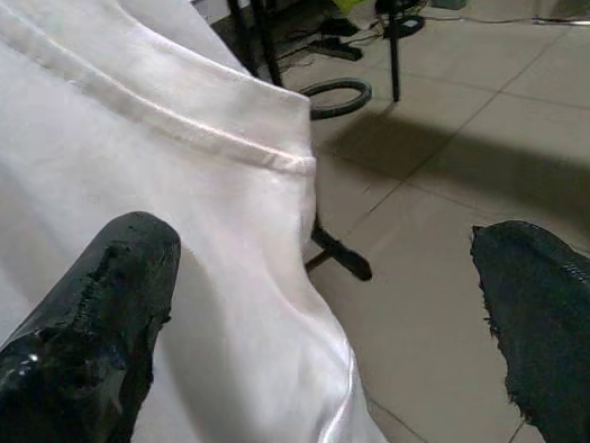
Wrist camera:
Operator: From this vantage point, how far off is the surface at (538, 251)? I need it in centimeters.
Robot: About 7.8 cm from the camera.
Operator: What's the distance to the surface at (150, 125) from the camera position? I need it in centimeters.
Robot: About 14.6 cm.
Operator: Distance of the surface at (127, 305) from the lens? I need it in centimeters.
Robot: 7.2 cm from the camera.
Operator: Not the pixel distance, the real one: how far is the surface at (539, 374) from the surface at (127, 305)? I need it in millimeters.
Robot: About 69 mm apart.
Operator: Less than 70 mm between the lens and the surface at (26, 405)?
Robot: yes
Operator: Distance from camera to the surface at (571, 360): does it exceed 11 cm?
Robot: no
